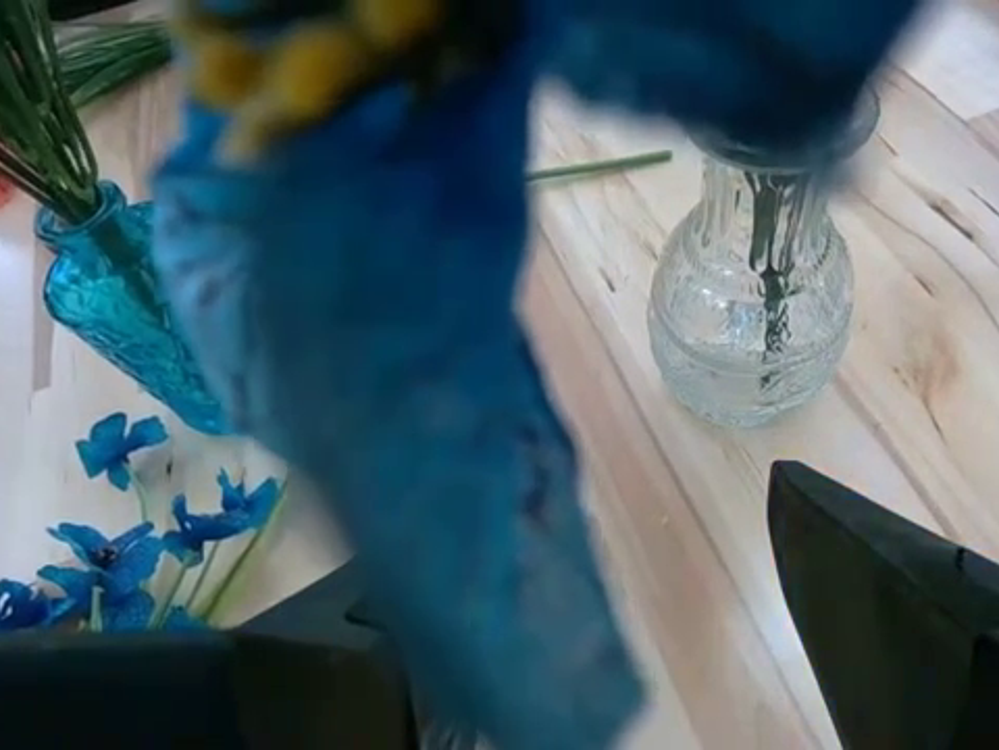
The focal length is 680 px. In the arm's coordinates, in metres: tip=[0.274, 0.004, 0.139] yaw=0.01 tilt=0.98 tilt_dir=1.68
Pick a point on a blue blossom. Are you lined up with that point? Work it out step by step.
Blue blossom: pixel (105, 451)
Where the gripper would land if it went straight down: (677, 682)
Gap right in the image ≈ -0.229 m
Gap up in the image ≈ 0.088 m
Image right, in the arm's axes = (cos(yaw), sin(yaw)) = (cos(0.01), sin(0.01)) = (1.000, 0.010)
Image up, in the arm's axes = (-sin(yaw), cos(yaw)) = (-0.010, 1.000)
Move = gap right · image right + gap up · image up = -0.229 · (1.000, 0.010) + 0.088 · (-0.010, 1.000) = (-0.230, 0.086) m
Target = tip + move = (0.274, 0.004) + (-0.230, 0.086) = (0.044, 0.090) m
Length of the move = √((-0.230)² + 0.086²) = 0.246 m
Lined up (within 0.02 m)? 0.246 ≥ 0.02, so no
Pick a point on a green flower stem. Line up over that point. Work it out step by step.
Green flower stem: pixel (615, 165)
Where the gripper would land if it went straight down: (677, 682)
Gap right in the image ≈ -0.012 m
Gap up in the image ≈ 0.263 m
Image right, in the arm's axes = (cos(yaw), sin(yaw)) = (cos(0.01), sin(0.01)) = (1.000, 0.010)
Image up, in the arm's axes = (-sin(yaw), cos(yaw)) = (-0.010, 1.000)
Move = gap right · image right + gap up · image up = -0.012 · (1.000, 0.010) + 0.263 · (-0.010, 1.000) = (-0.015, 0.263) m
Target = tip + move = (0.274, 0.004) + (-0.015, 0.263) = (0.259, 0.267) m
Length of the move = √((-0.015)² + 0.263²) = 0.263 m
Lined up before the move (within 0.02 m)? 0.263 ≥ 0.02, so no
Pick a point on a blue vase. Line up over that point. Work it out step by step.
Blue vase: pixel (100, 288)
Where the gripper would land if it went straight down: (677, 682)
Gap right in the image ≈ -0.196 m
Gap up in the image ≈ 0.119 m
Image right, in the arm's axes = (cos(yaw), sin(yaw)) = (cos(0.01), sin(0.01)) = (1.000, 0.010)
Image up, in the arm's axes = (-sin(yaw), cos(yaw)) = (-0.010, 1.000)
Move = gap right · image right + gap up · image up = -0.196 · (1.000, 0.010) + 0.119 · (-0.010, 1.000) = (-0.197, 0.117) m
Target = tip + move = (0.274, 0.004) + (-0.197, 0.117) = (0.077, 0.121) m
Length of the move = √((-0.197)² + 0.117²) = 0.229 m
Lined up before the move (within 0.02 m)? 0.229 ≥ 0.02, so no
